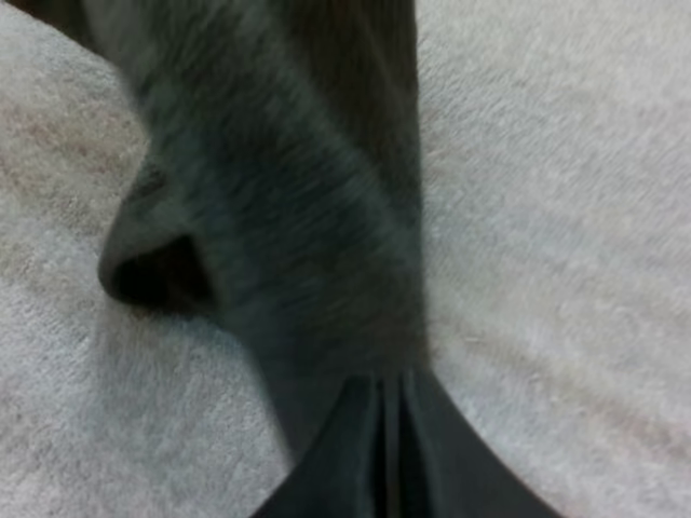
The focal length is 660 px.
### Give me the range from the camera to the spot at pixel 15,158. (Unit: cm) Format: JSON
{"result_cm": 28.7}

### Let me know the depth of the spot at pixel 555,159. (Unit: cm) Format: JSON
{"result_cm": 27.8}

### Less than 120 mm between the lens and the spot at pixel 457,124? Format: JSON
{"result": false}

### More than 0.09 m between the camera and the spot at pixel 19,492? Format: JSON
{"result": true}

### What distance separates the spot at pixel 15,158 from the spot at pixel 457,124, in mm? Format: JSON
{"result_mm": 192}

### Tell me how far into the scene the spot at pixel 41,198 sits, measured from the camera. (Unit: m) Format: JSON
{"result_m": 0.272}

